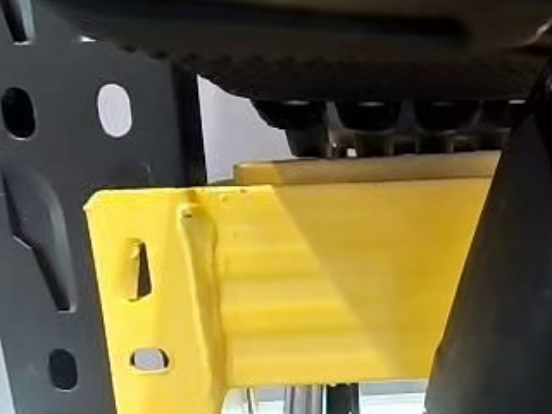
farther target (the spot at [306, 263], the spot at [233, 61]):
spot at [306, 263]
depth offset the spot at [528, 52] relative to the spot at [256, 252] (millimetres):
-80
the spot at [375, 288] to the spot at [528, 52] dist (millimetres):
85
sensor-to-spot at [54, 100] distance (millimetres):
153
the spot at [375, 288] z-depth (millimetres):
135
